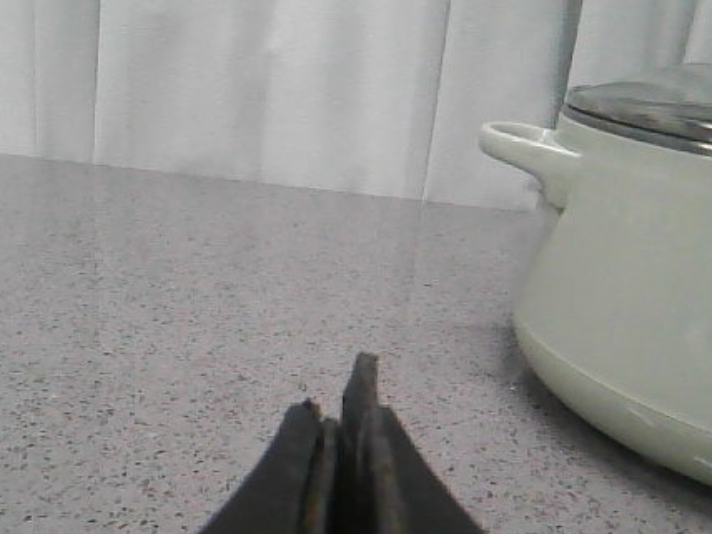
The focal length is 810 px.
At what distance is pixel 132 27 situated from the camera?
746 millimetres

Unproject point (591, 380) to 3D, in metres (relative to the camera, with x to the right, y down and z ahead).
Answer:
(0.095, 0.045, 0.329)

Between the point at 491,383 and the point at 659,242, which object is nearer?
the point at 659,242

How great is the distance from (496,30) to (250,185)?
0.267m

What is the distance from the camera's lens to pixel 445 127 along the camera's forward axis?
0.773 meters

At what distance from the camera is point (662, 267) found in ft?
0.989

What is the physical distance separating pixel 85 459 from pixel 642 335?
213 mm

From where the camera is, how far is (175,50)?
0.756m

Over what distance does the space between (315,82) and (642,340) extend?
0.524 metres

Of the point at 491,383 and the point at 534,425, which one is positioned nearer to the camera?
the point at 534,425

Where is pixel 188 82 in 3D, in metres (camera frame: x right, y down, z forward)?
(-0.157, -0.173, 0.767)

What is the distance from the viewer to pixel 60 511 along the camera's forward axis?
269 mm

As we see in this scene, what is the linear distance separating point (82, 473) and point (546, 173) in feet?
0.718

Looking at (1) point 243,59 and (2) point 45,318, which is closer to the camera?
(2) point 45,318

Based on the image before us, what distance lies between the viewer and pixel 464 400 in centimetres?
37.8

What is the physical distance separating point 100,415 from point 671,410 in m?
0.223

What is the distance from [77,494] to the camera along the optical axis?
279 millimetres

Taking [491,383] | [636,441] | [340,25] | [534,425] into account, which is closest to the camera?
[636,441]

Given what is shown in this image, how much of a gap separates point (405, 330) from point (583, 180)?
15.4 centimetres

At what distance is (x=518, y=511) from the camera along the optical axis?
0.295m

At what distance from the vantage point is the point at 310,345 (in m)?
0.422

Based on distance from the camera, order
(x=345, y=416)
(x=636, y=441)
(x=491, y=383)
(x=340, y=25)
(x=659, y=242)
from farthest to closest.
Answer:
(x=340, y=25), (x=491, y=383), (x=636, y=441), (x=659, y=242), (x=345, y=416)

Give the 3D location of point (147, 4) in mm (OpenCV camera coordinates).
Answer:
(-188, -236, 739)
